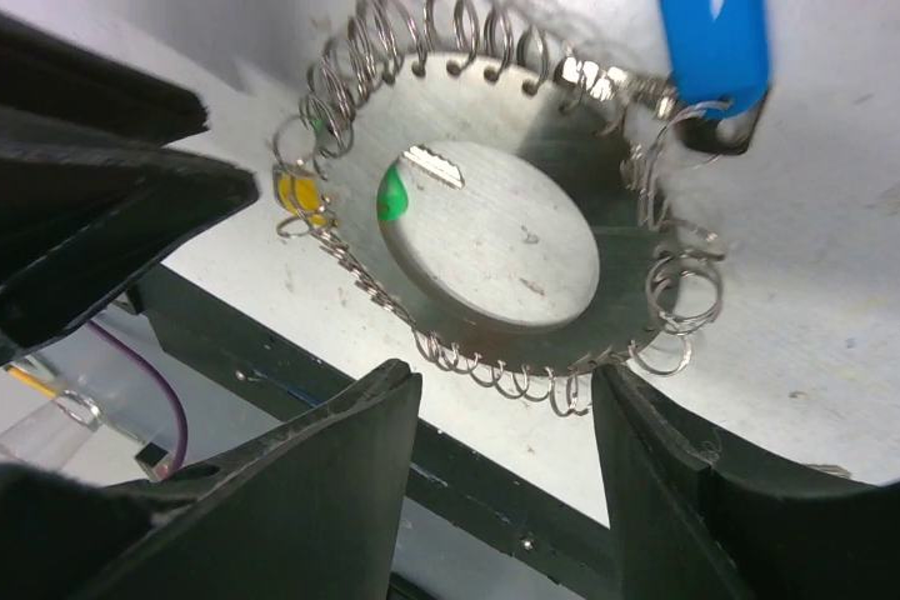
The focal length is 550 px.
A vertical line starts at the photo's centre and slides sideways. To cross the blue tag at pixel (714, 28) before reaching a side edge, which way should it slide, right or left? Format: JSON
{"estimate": "right"}

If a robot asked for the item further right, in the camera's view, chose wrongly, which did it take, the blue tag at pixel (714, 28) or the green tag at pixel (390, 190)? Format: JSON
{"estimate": "the green tag"}

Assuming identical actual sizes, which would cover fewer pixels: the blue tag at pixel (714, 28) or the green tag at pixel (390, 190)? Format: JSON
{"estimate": "the green tag"}

